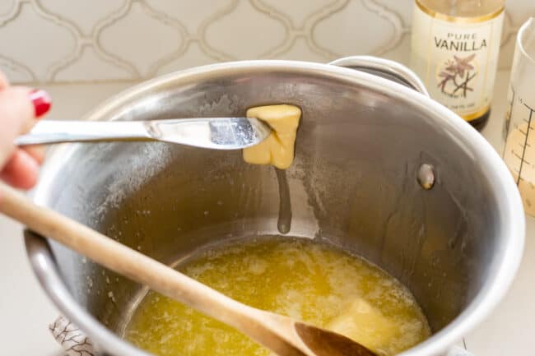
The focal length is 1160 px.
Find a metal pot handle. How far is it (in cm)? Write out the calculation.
Location: (383, 70)
Edge pixels: (331, 62), (425, 85)
Span in the image = √((425 − 331)² + (85 − 62)²) = 97 px
Physical span ≈ 5.5 cm
Distance = focal length × physical span / span in the image = 1160 × 5.5 / 97 = 65.8 cm
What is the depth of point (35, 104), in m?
0.528
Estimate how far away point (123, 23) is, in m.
0.770
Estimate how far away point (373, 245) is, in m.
0.691
